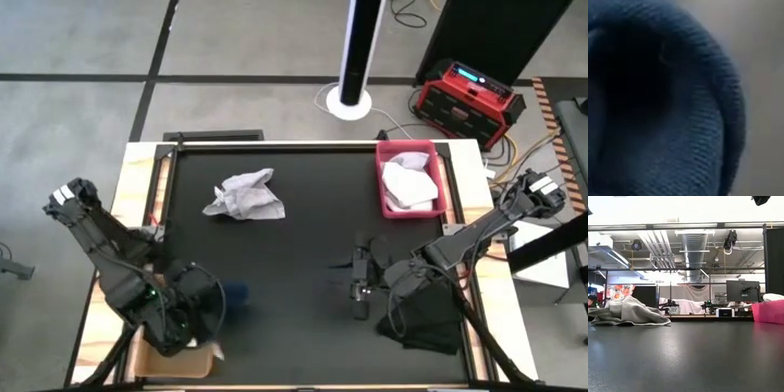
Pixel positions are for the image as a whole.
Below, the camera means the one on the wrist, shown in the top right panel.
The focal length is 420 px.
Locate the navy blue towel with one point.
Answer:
[623,154]

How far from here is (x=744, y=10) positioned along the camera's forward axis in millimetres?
402

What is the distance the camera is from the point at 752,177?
1.163 feet

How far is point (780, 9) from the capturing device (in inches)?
16.48

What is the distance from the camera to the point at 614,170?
0.274 feet

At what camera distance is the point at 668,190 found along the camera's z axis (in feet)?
0.266

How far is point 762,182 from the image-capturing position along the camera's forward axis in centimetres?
35.7

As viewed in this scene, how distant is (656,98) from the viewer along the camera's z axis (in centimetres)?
9.0
